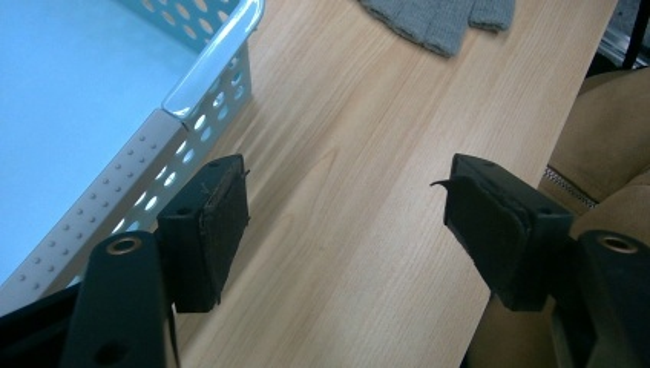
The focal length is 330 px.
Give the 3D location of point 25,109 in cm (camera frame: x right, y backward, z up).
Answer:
(-17.3, -19.0, 4.3)

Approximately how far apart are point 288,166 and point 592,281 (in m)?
0.160

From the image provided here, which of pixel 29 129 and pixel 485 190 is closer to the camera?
pixel 485 190

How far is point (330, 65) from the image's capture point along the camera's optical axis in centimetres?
22.0

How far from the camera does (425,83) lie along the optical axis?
22.6cm

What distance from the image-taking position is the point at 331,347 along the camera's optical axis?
0.597 ft

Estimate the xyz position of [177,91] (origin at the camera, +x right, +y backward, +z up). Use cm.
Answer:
(-5.3, -11.8, 3.3)

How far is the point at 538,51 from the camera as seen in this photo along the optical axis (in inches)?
9.60

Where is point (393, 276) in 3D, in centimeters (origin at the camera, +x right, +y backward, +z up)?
(4.0, -19.5, -5.4)

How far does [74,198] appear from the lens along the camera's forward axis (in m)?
0.183

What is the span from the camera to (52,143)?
7.40 inches

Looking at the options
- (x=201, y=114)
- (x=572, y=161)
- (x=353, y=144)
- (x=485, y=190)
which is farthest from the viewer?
(x=572, y=161)

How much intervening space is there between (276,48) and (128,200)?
14.6cm

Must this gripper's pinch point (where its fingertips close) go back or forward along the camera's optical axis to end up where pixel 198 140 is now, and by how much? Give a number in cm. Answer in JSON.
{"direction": "forward", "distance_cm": 6.5}

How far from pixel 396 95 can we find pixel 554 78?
0.401 ft

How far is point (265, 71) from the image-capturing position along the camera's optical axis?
0.214 metres

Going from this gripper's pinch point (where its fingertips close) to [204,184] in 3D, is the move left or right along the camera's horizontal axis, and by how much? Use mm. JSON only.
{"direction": "left", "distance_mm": 36}

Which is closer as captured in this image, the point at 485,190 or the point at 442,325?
the point at 485,190

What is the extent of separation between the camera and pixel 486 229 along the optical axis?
0.088m

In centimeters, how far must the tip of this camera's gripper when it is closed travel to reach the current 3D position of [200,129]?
9.1

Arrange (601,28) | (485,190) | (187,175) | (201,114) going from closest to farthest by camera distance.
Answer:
1. (485,190)
2. (201,114)
3. (187,175)
4. (601,28)

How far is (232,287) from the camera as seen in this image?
0.182 meters

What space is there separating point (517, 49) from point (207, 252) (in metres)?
0.262

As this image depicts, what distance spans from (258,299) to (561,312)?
147 mm

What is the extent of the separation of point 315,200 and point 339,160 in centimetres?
2.9

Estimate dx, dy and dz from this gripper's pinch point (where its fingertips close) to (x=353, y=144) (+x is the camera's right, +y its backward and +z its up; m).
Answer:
(0.013, -0.102, 0.020)

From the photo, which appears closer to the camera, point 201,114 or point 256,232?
point 201,114
